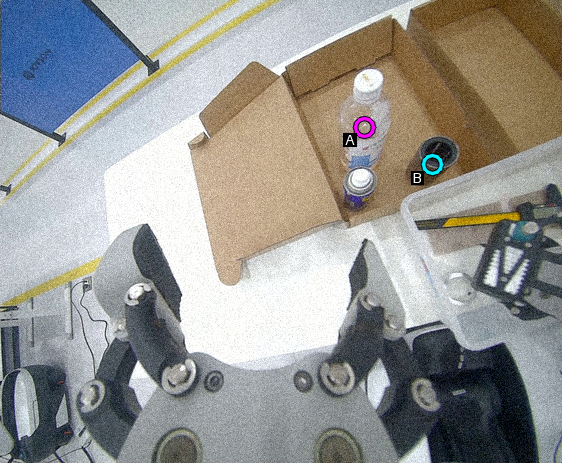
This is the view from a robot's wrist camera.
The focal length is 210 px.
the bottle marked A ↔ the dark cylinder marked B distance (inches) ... 4.7
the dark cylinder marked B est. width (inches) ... 2.0
